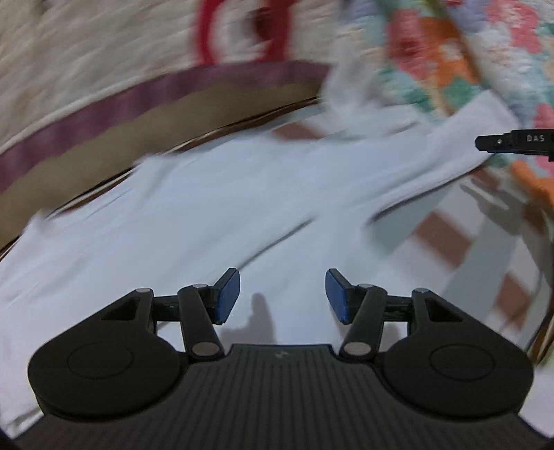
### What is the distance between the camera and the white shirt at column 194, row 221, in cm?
28.7 centimetres.

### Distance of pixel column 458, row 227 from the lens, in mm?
285 millimetres.

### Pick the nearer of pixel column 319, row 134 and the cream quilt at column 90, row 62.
The cream quilt at column 90, row 62.

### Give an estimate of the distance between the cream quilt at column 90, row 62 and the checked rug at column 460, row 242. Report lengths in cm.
51.2 centimetres.

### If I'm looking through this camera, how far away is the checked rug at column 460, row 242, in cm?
26.9 centimetres.

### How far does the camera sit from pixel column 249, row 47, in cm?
28.8 centimetres.

